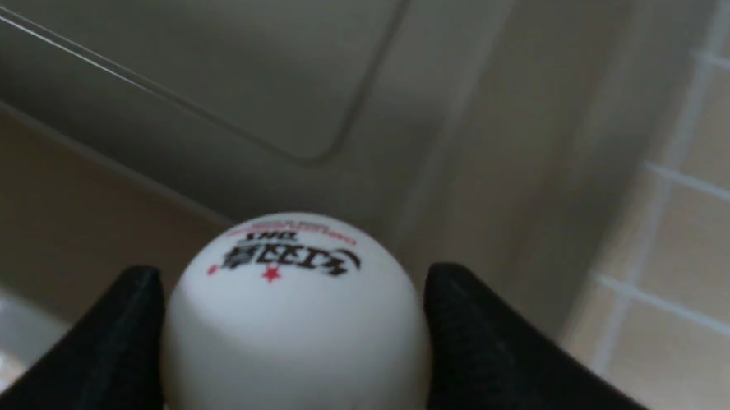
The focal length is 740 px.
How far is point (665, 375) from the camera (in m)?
0.23
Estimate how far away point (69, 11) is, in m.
0.28
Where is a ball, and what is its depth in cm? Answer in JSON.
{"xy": [297, 322], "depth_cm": 9.2}
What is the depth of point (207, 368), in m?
0.09
